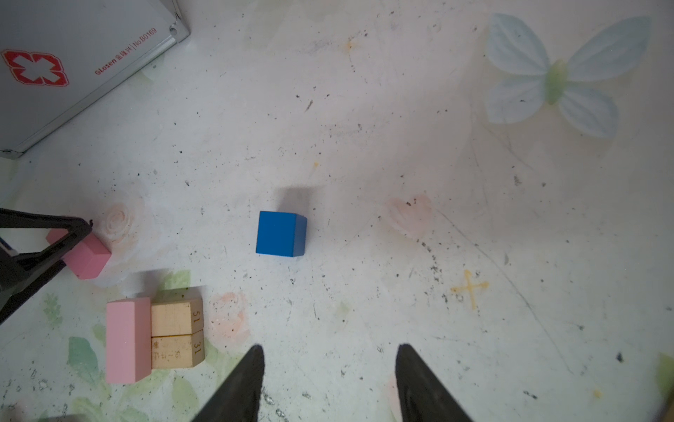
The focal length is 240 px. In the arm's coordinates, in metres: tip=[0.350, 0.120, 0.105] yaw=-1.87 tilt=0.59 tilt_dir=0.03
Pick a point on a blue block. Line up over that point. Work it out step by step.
Blue block: at (282, 227)
Spot straight below the gripper: (353, 301)
Error right in the picture ≈ -0.049 m
Error up in the picture ≈ 0.054 m
Picture right, in the arm's axes = (cos(yaw), sin(yaw)) = (cos(-1.87), sin(-1.87)) = (-0.295, -0.956)
Picture up, in the arm's axes = (-sin(yaw), cos(yaw)) = (0.956, -0.295)
Move = error right × picture right + error up × picture up = -0.049 × (-0.295, -0.956) + 0.054 × (0.956, -0.295) = (0.066, 0.031) m
New position = tip + move = (0.350, 0.120) + (0.066, 0.031) = (0.416, 0.151) m
Length of the move = √(0.066² + 0.031²) = 0.073 m
Lined up before moving (within 0.02 m)? 0.073 ≥ 0.02, so no
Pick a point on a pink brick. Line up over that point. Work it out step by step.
Pink brick: at (127, 312)
Spot straight below the gripper: (353, 301)
Error right in the picture ≈ -0.182 m
Error up in the picture ≈ -0.008 m
Picture right, in the arm's axes = (cos(yaw), sin(yaw)) = (cos(-1.87), sin(-1.87)) = (-0.295, -0.956)
Picture up, in the arm's axes = (-sin(yaw), cos(yaw)) = (0.956, -0.295)
Move = error right × picture right + error up × picture up = -0.182 × (-0.295, -0.956) + (-0.008) × (0.956, -0.295) = (0.046, 0.176) m
New position = tip + move = (0.350, 0.120) + (0.046, 0.176) = (0.396, 0.296) m
Length of the move = √(0.046² + 0.176²) = 0.182 m
Lined up before moving (within 0.02 m)? 0.182 ≥ 0.02, so no
